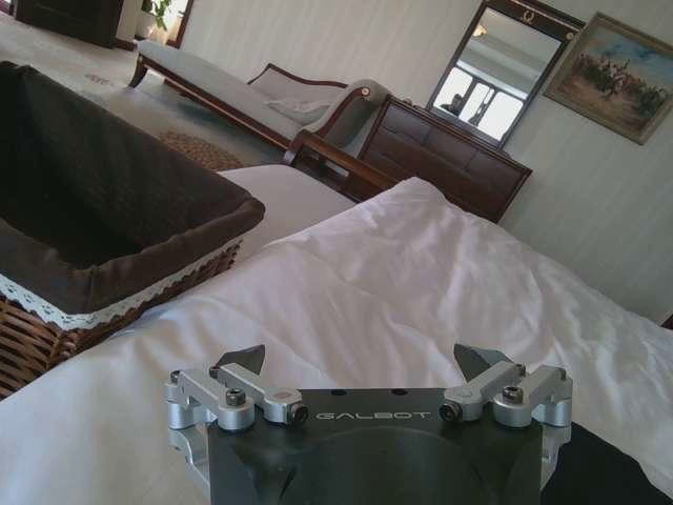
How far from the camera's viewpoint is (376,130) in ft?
9.906

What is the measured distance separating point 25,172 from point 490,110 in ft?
10.496

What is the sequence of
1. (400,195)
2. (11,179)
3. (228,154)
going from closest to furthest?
(11,179)
(400,195)
(228,154)

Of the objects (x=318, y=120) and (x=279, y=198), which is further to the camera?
(x=318, y=120)

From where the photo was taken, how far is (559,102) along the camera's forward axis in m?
3.036

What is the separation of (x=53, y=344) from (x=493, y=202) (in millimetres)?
2947

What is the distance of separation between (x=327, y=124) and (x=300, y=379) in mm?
2711

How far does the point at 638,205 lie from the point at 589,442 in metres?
3.298

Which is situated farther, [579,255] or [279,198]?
[579,255]

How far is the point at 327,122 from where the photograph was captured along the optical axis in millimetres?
2851

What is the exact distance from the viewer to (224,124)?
3.466 meters

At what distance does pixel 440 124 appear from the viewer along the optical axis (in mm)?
2890

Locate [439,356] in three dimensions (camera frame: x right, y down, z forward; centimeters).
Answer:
(12.0, 11.8, 49.9)

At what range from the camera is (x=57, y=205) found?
1.985 feet

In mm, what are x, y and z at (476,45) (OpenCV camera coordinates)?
(1028, -1582, 3078)

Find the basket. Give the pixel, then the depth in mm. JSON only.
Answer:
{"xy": [117, 226], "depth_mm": 602}

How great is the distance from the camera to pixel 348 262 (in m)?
0.587

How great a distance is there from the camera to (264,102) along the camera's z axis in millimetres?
2981
